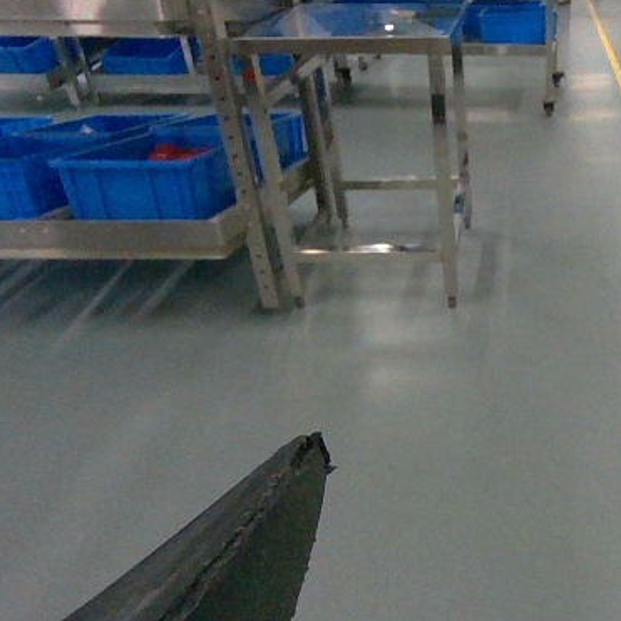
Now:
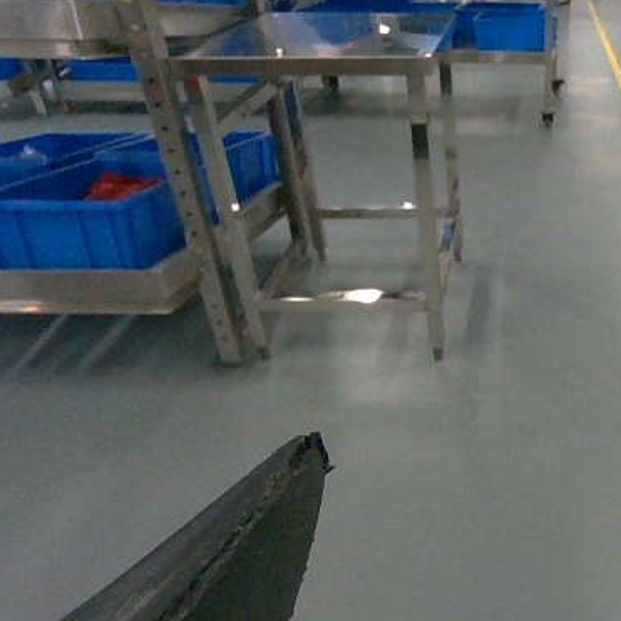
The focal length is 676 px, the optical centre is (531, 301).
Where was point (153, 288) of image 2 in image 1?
[210, 237]
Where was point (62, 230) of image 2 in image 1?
[134, 186]
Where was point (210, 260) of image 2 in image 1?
[255, 216]
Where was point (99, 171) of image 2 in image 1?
[155, 143]
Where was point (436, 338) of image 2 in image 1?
[450, 288]
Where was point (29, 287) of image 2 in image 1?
[104, 235]
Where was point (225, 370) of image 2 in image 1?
[265, 316]
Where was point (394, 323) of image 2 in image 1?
[413, 277]
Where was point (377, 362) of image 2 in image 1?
[399, 310]
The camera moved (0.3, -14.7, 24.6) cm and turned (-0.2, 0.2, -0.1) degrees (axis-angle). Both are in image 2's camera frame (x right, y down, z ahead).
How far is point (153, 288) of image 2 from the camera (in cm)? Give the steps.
In image 1: (210, 237)
Lens distortion: small
With the camera's turn undone = (210, 237) rotated by (0.2, -0.2, 0.1) degrees = (207, 234)
Parallax in x = 207 - 153 = 54 px
Pixels from centre = 207 - 531 = -324 px
Depth = (focal length * move right - pixels from centre * move ahead) / parallax = (676 * 0.3 - (-324) * 24.6) / 54 = (202.8 - (-7970.4)) / 54 = 8173.2 / 54 = 151.4 cm
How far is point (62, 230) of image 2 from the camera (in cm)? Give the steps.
In image 1: (134, 186)
Lens distortion: small
With the camera's turn undone = (134, 186) rotated by (0.2, -0.2, 0.1) degrees = (131, 183)
Parallax in x = 131 - 62 = 69 px
Pixels from centre = 131 - 531 = -400 px
Depth = (focal length * move right - pixels from centre * move ahead) / parallax = (676 * 0.3 - (-400) * 24.6) / 69 = (202.8 - (-9840)) / 69 = 10042.8 / 69 = 145.5 cm
